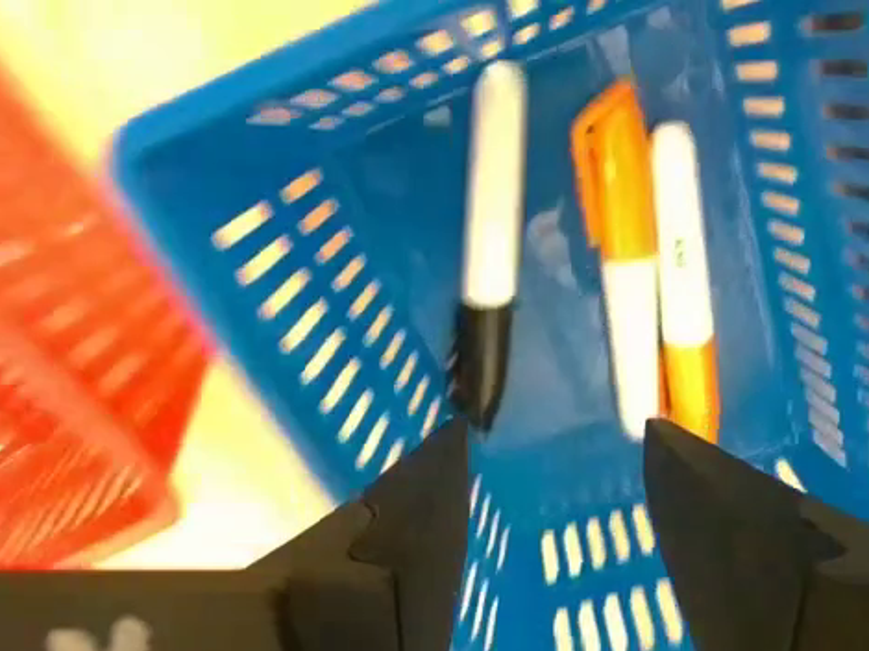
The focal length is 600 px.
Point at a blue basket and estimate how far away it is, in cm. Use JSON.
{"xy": [289, 172], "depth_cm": 12.1}
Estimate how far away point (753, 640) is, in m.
0.07
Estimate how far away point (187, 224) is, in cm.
9.0
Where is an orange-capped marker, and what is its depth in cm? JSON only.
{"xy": [611, 139], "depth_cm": 12.5}
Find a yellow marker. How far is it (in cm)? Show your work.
Location: (688, 324)
Endpoints: (660, 285), (708, 281)
Size in pixels = √((708 − 660)² + (285 − 281)²) = 48 px
Actual size ≈ 1.2 cm
Depth = focal length × actual size / size in pixels = 600 × 1.2 / 48 = 15.0 cm
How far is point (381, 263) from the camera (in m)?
0.15
